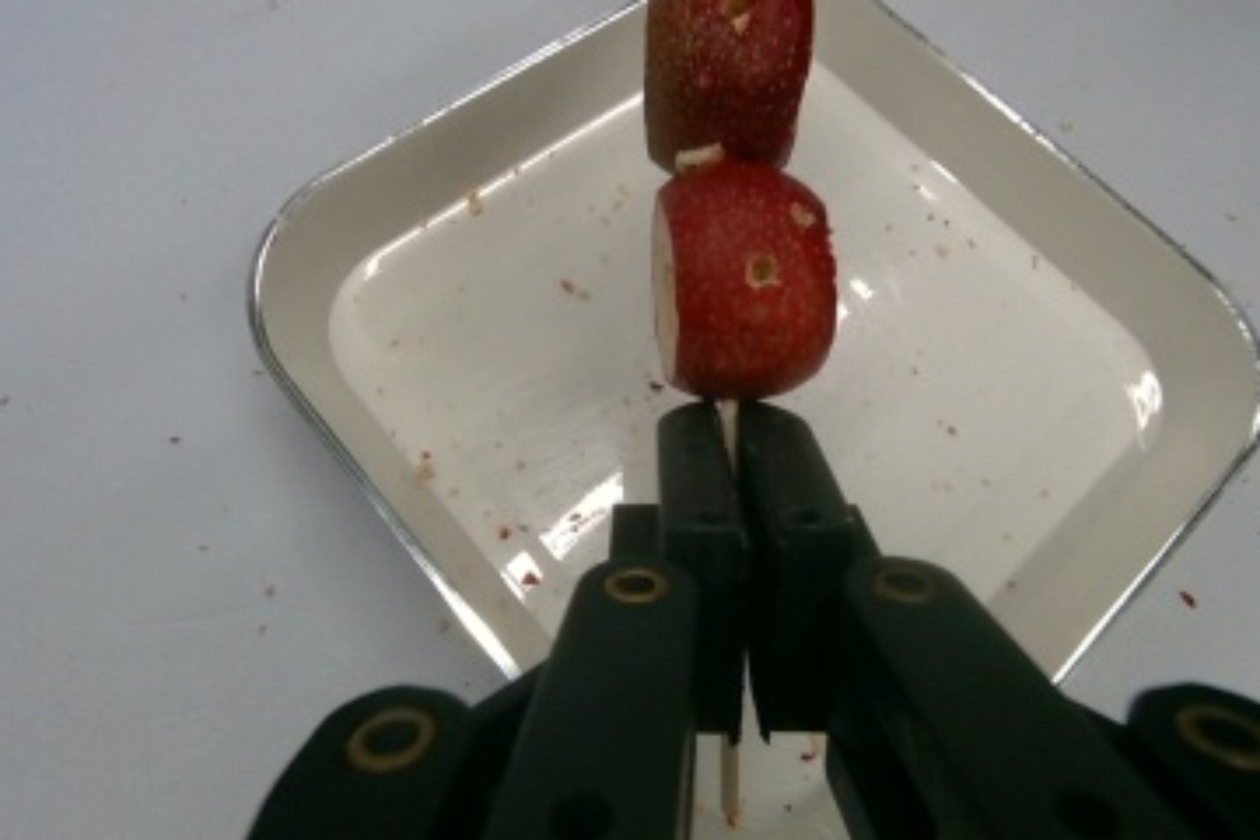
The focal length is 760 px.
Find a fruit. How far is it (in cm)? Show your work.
Position in the image: (726, 43)
Edge pixels: (645, 85), (803, 85)
Apparent size = 803 - 645 = 158 px
Actual size ≈ 2.0 cm
Depth = focal length * actual size / apparent size = 760 * 2.0 / 158 = 9.6 cm
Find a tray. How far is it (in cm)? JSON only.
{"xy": [1030, 404], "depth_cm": 15.5}
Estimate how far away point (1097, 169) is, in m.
0.184
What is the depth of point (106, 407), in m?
0.140
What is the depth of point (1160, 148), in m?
0.189
